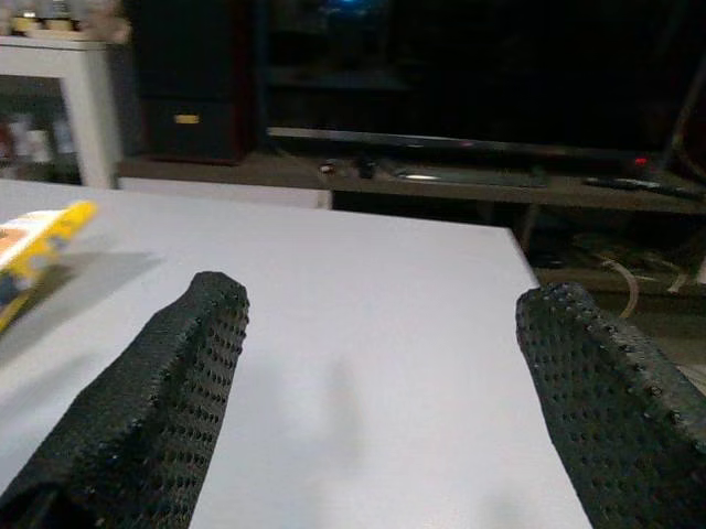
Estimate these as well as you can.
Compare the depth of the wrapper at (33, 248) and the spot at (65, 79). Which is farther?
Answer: the spot at (65, 79)
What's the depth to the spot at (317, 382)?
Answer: approximately 0.31 metres
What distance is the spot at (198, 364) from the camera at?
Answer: approximately 0.07 metres
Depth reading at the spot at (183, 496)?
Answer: approximately 0.07 metres
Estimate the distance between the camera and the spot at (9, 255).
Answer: approximately 0.32 metres
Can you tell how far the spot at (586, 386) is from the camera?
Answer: approximately 0.08 metres
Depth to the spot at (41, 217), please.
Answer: approximately 0.36 metres
